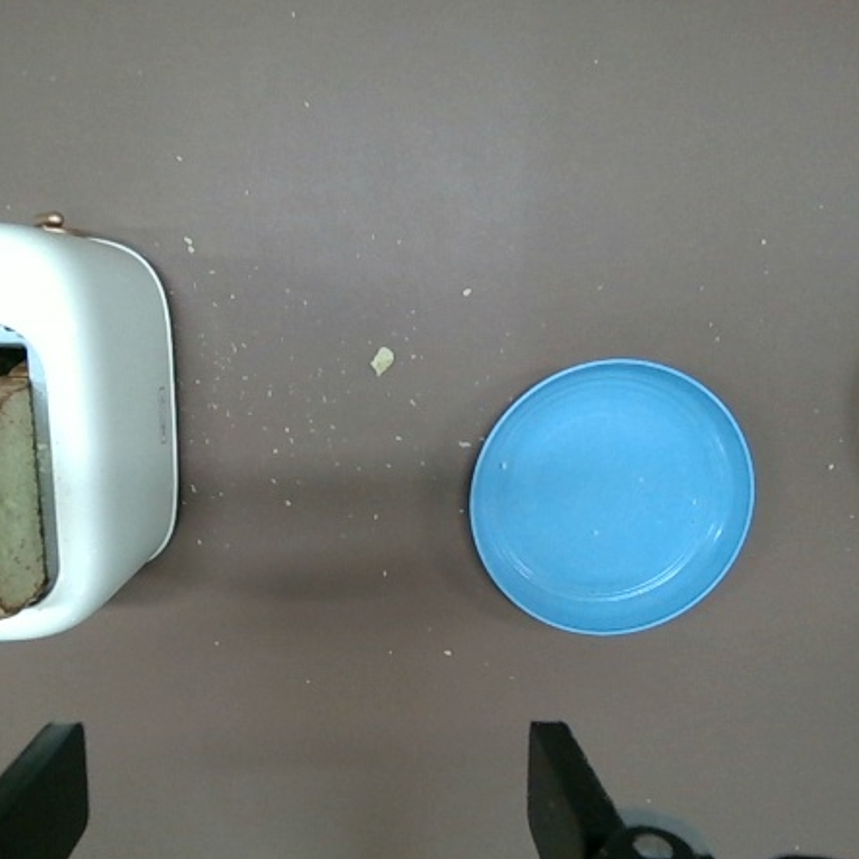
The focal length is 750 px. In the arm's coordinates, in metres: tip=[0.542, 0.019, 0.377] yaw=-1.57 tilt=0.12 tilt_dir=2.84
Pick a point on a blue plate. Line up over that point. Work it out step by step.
Blue plate: pixel (615, 495)
Where the gripper would land: (362, 430)
Offset right in the picture ≈ 0.181 m
Offset up in the picture ≈ -0.049 m
Picture right, in the arm's axes = (cos(yaw), sin(yaw)) = (cos(-1.57), sin(-1.57)) = (0.001, -1.000)
Picture up, in the arm's axes = (-sin(yaw), cos(yaw)) = (1.000, 0.001)
Move = offset right × picture right + offset up × picture up = 0.181 × (0.001, -1.000) + (-0.049) × (1.000, 0.001) = (-0.049, -0.181) m
Target = tip + move = (0.542, 0.019) + (-0.049, -0.181) = (0.493, -0.162) m
Distance to move = √((-0.049)² + (-0.181)²) = 0.188 m
Lined up before the move (within 0.02 m)? 0.188 ≥ 0.02, so no
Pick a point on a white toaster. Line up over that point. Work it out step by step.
White toaster: pixel (101, 429)
Where the gripper would land: (362, 430)
Offset right in the picture ≈ -0.132 m
Offset up in the picture ≈ 0.030 m
Picture right, in the arm's axes = (cos(yaw), sin(yaw)) = (cos(-1.57), sin(-1.57)) = (0.001, -1.000)
Picture up, in the arm's axes = (-sin(yaw), cos(yaw)) = (1.000, 0.001)
Move = offset right × picture right + offset up × picture up = -0.132 × (0.001, -1.000) + 0.030 × (1.000, 0.001) = (0.030, 0.132) m
Target = tip + move = (0.542, 0.019) + (0.030, 0.132) = (0.572, 0.151) m
Distance to move = √(0.030² + 0.132²) = 0.135 m
Lined up before the move (within 0.02 m)? 0.135 ≥ 0.02, so no
